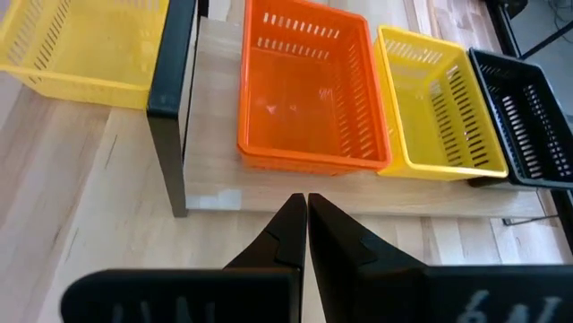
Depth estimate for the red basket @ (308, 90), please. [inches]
11.4
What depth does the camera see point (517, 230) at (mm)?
369
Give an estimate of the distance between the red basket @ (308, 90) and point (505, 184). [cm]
21.0
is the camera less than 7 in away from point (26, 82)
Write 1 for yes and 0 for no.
0
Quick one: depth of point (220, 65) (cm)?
28.0
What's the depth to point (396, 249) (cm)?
6.6
